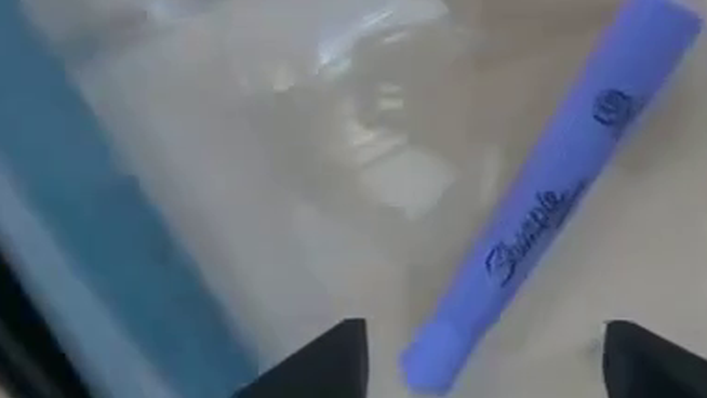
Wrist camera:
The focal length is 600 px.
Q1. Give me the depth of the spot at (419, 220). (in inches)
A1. 7.0 in

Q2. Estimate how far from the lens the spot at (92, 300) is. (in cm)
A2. 19.7 cm

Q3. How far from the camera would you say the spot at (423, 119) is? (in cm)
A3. 16.6 cm

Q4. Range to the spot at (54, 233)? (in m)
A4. 0.193 m

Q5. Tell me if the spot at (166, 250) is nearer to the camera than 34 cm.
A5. yes

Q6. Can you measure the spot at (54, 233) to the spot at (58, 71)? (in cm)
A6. 4.7 cm

